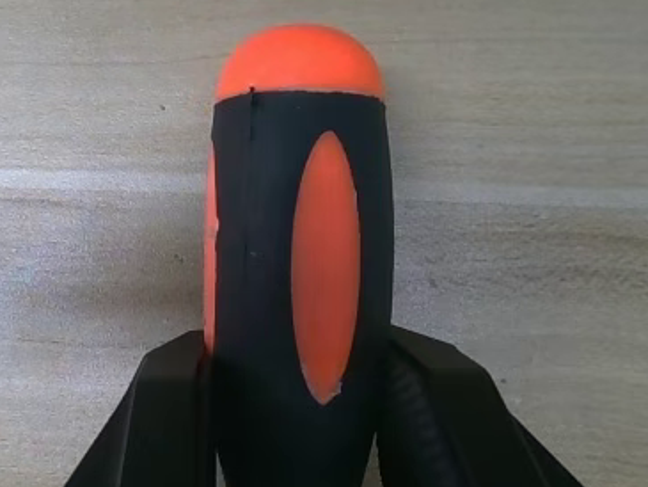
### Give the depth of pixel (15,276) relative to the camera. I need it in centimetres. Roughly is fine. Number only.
11

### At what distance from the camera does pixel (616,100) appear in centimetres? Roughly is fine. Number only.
12

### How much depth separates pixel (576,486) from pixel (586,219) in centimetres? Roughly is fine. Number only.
5

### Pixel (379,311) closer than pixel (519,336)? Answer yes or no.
yes

